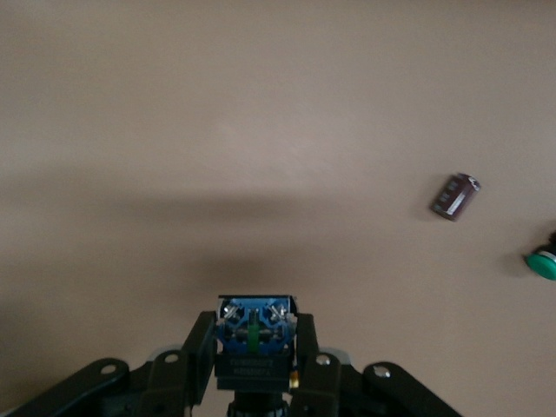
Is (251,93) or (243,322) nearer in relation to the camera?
(243,322)

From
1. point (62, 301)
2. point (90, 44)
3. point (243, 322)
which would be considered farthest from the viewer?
point (62, 301)

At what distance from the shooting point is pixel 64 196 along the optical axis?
15.56 inches

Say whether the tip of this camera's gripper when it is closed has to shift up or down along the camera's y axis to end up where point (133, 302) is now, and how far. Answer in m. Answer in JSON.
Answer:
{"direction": "down", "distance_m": 0.055}

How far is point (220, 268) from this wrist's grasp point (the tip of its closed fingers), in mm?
254

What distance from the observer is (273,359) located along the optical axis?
0.13 metres

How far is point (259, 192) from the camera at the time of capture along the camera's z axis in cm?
40.1

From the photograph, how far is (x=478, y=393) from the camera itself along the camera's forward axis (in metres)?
0.44

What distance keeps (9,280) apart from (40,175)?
135mm

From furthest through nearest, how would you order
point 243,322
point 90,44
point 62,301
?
point 62,301, point 90,44, point 243,322

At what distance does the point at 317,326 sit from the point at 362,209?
0.16m

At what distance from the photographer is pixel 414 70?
1.285ft

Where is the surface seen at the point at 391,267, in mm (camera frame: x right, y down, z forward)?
(138, 71, 416)

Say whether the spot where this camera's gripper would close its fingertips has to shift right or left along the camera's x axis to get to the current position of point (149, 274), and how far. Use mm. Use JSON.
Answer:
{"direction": "left", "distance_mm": 148}

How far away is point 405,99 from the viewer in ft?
1.30

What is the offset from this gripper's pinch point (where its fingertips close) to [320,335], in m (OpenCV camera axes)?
(0.061, 0.099, 0.259)

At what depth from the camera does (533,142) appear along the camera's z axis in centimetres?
40.5

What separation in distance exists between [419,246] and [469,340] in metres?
0.14

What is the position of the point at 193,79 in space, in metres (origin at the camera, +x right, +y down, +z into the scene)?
(-0.100, -0.150, 0.386)

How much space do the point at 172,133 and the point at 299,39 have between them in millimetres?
182

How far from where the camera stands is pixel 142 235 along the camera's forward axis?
403 mm

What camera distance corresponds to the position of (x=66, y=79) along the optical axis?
0.38 metres

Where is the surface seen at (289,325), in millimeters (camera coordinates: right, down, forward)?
(4, 49, 141)

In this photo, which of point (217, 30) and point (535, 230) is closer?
point (217, 30)

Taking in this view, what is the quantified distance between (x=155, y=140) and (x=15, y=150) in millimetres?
164

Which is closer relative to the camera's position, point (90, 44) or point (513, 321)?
point (90, 44)

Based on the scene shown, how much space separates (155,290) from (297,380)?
32.2 centimetres
